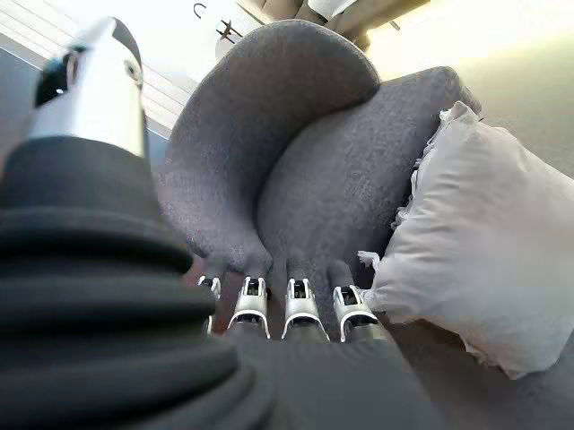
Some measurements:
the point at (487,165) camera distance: 46 cm
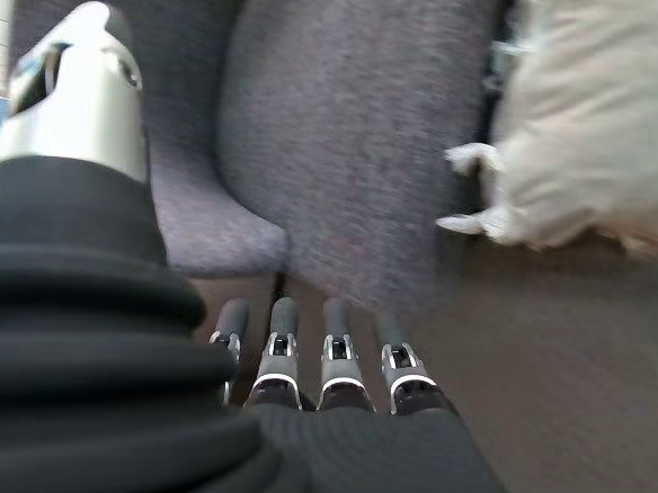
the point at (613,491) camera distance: 53 cm
